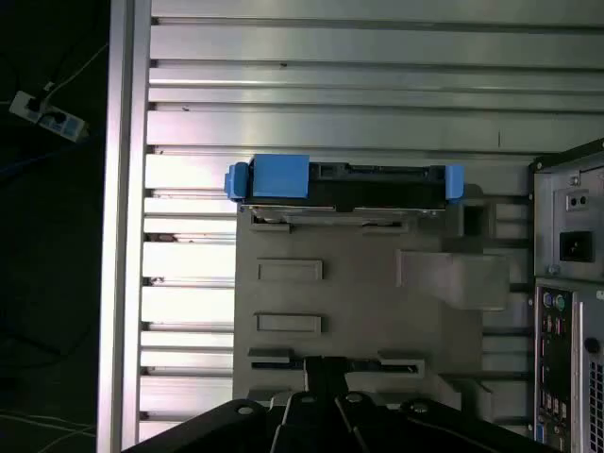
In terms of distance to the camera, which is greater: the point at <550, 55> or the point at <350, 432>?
point at <550, 55>
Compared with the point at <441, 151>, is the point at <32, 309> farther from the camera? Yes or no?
yes
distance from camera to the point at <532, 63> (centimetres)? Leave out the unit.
33.9
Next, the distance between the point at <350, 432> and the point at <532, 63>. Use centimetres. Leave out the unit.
37.6
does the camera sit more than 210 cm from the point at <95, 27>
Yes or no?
no
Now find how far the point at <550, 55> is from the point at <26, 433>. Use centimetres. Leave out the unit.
155.8
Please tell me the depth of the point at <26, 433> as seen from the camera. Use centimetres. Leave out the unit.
114.7
